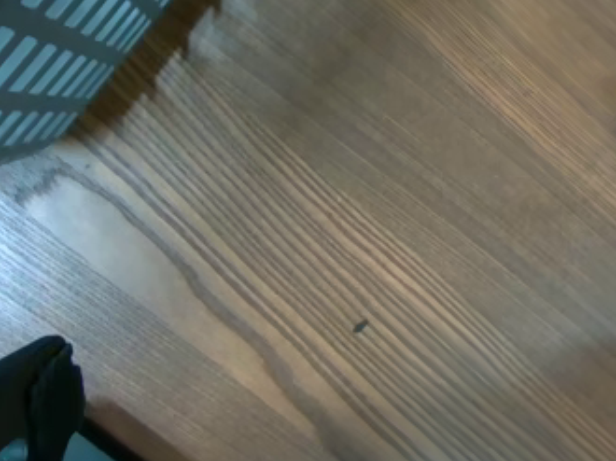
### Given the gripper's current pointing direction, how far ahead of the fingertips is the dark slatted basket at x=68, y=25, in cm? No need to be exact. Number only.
18

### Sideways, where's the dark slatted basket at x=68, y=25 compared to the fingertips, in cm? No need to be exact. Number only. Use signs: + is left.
13

